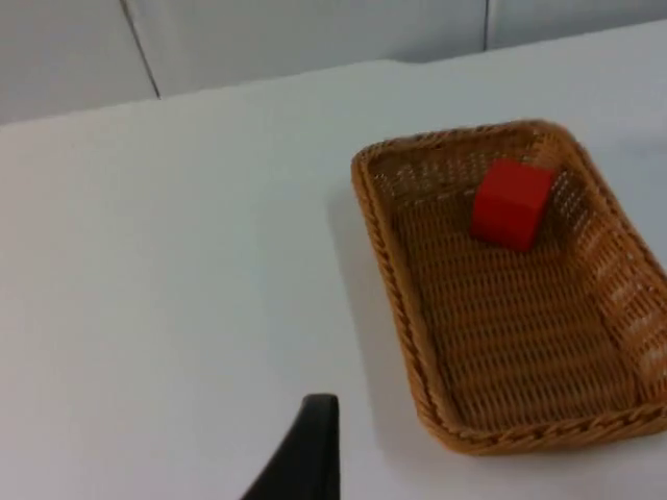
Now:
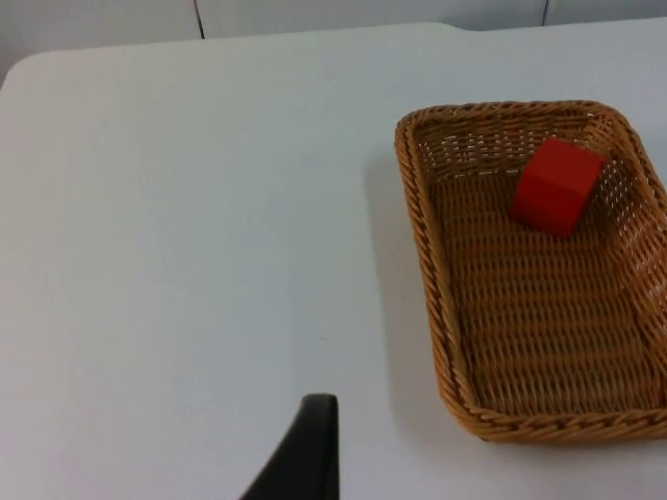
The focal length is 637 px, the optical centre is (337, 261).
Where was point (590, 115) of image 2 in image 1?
[536, 133]
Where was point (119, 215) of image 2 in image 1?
[88, 276]
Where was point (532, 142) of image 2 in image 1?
[484, 163]
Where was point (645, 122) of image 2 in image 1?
[591, 133]
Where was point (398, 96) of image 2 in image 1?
[353, 132]
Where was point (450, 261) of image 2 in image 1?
[419, 286]
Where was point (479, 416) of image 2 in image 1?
[458, 434]
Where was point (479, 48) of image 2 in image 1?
[426, 79]
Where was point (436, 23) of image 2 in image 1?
[382, 60]
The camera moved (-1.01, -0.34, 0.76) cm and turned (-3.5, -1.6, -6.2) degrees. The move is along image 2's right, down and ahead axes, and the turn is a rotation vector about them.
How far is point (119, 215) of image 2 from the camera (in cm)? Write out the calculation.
Match in image 1: (88, 276)
Lens distortion: small
With the camera's turn undone = (88, 276) rotated by (3.5, 1.6, 6.2) degrees = (110, 211)
Disparity in x = 110 − 119 = -9 px, too small to triangulate
Depth ≈ 55.0 cm
